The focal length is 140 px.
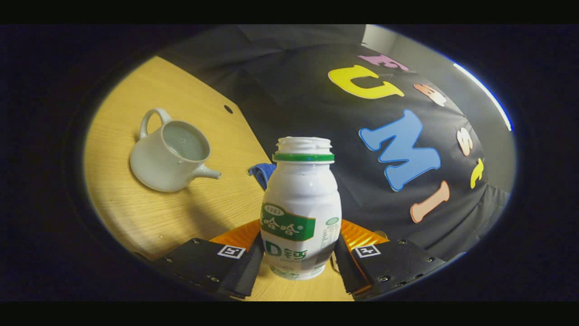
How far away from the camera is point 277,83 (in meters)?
0.50

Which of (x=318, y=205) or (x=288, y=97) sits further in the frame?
(x=288, y=97)

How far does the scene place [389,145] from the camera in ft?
1.44

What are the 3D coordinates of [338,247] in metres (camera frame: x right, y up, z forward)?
(0.041, -0.070, 0.092)

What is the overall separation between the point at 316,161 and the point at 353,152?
46.1cm

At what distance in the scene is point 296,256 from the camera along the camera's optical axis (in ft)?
0.28

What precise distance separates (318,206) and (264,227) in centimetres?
4.6

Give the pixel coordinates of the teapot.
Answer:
(169,156)

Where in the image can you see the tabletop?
[135, 208]

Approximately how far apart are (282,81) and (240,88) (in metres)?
0.21

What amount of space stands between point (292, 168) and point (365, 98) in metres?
0.61

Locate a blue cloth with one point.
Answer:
[262, 173]

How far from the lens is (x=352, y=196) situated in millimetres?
486

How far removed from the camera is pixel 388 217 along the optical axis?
46.0 centimetres

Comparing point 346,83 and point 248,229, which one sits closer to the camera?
point 248,229

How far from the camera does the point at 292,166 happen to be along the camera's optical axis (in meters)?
0.09

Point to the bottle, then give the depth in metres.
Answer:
(301, 208), 0.079 metres

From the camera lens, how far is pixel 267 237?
95 millimetres

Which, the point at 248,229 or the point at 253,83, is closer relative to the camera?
the point at 248,229

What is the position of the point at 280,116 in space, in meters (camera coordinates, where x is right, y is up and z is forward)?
(-0.038, 0.272, 0.528)

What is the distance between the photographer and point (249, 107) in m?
0.57
